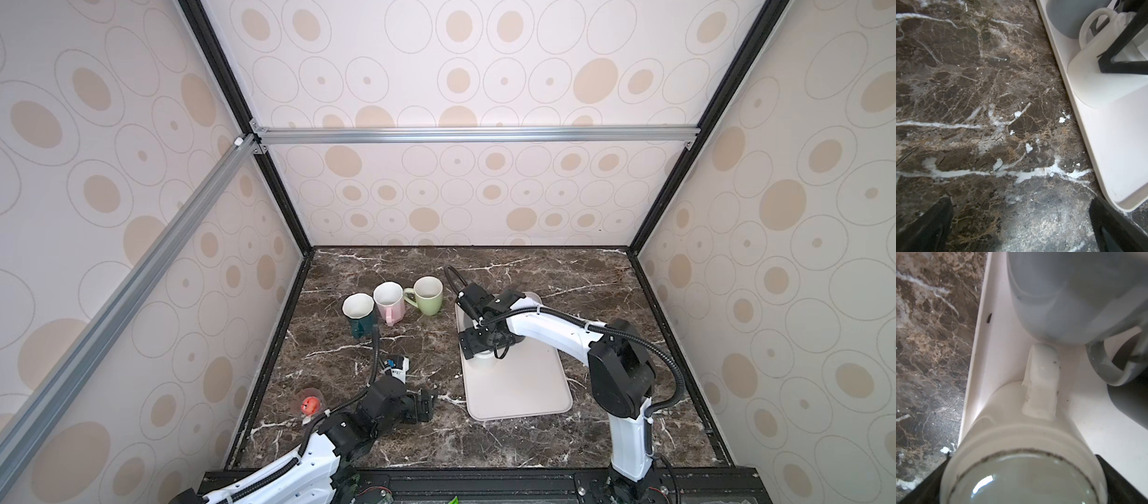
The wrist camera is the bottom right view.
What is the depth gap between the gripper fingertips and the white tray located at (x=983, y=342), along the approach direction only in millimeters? 67
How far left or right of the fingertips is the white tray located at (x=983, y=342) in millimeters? 35 to the left
